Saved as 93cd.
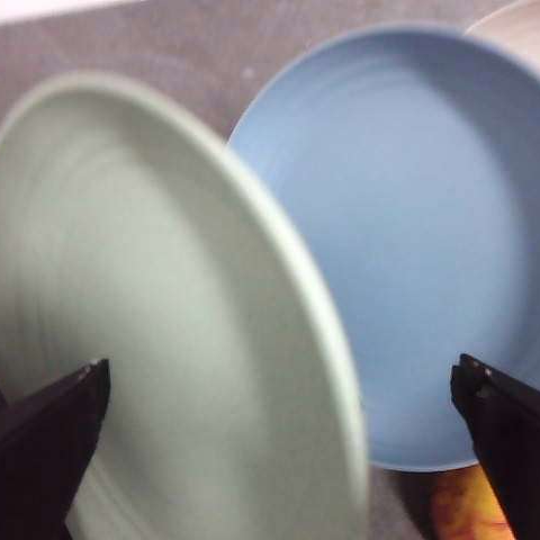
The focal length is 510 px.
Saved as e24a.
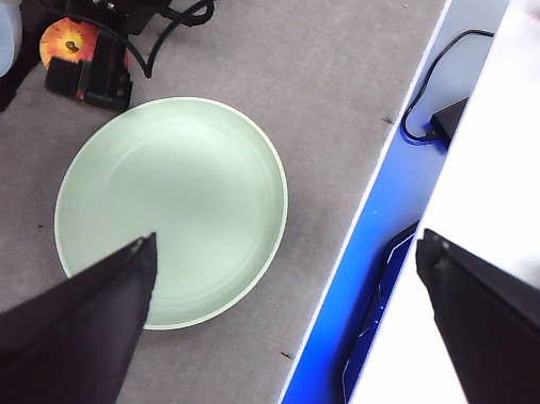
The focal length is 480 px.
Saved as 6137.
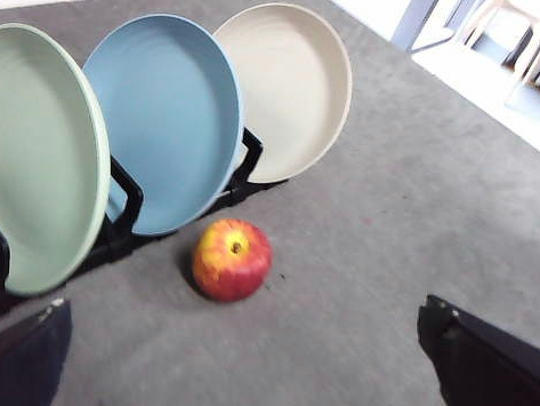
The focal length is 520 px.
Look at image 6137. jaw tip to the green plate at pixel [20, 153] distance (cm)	37
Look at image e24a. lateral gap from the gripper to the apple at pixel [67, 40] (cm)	left 20
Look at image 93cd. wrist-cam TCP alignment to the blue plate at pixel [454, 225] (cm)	right 8 and up 1
